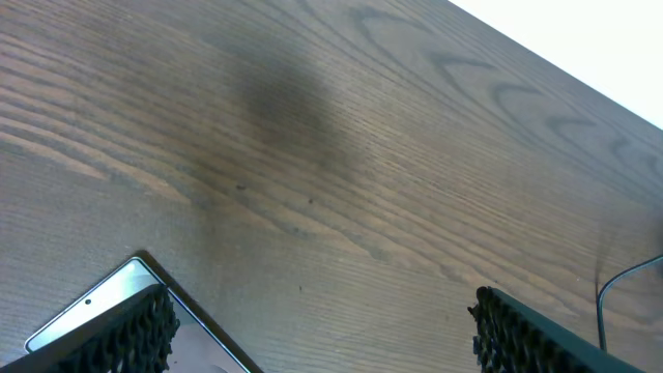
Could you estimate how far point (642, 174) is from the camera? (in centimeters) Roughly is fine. 54cm.
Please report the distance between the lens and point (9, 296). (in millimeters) 208mm.
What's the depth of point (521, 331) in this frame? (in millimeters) 74mm.
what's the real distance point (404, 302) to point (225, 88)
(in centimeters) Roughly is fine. 25cm.
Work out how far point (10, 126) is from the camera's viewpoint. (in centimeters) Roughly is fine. 23cm.
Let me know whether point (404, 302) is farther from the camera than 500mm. No.
